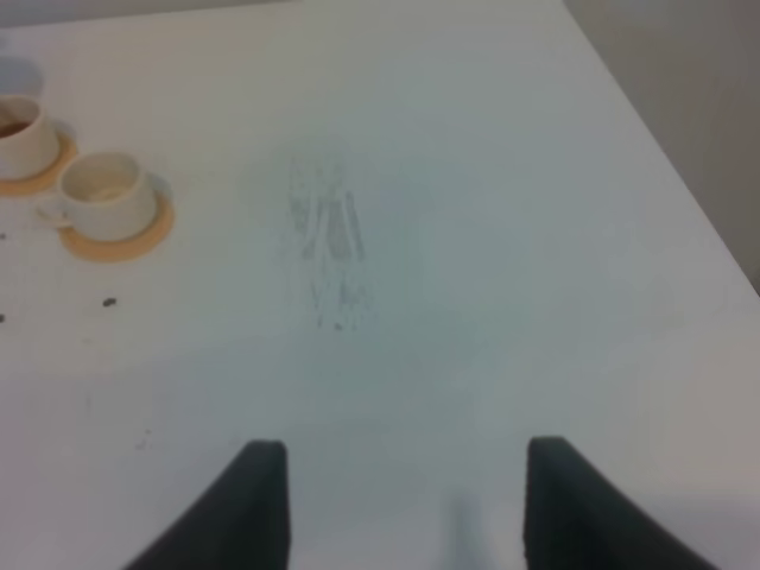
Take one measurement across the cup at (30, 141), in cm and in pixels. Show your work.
Actual span ≈ 5.8 cm
Edge pixels: (30, 97), (30, 177)
Apparent span = 177 - 97 = 80 px
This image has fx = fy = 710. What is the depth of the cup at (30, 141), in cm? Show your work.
Distance from the camera = focal length · actual span / apparent span = 710 · 5.8 / 80 = 51.5 cm
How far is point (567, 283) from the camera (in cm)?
46.4
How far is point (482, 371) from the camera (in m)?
0.421
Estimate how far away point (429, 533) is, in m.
0.359
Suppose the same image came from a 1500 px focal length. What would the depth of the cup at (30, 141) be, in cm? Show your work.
Distance from the camera = focal length · actual span / apparent span = 1500 · 5.8 / 80 = 108.8 cm
